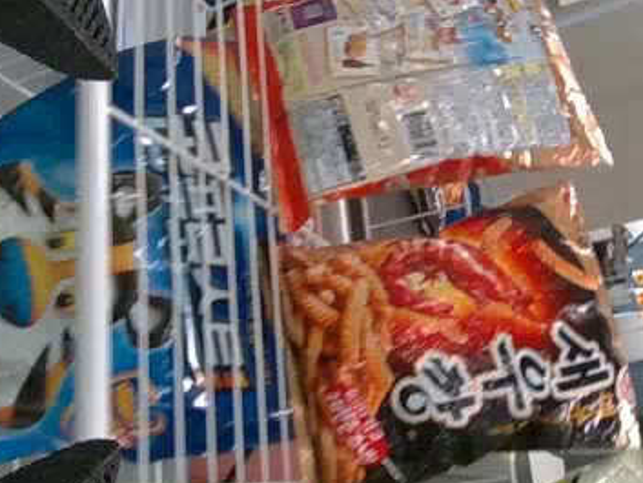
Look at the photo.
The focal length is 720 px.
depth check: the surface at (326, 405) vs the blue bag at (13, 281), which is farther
the blue bag at (13, 281)
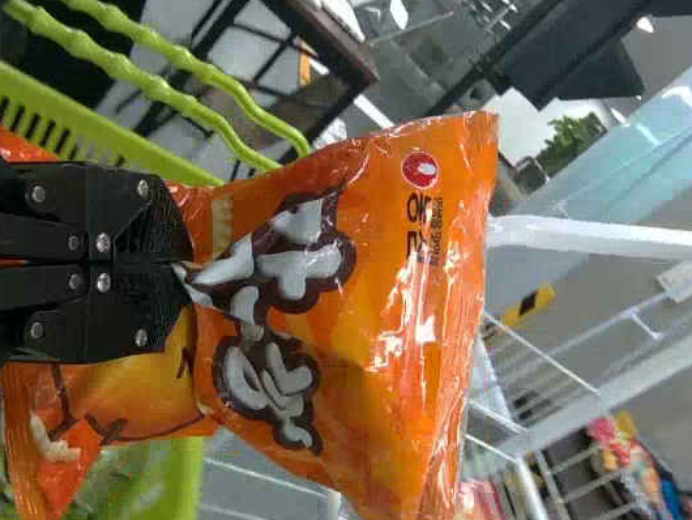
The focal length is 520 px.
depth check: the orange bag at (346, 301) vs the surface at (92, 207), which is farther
the orange bag at (346, 301)
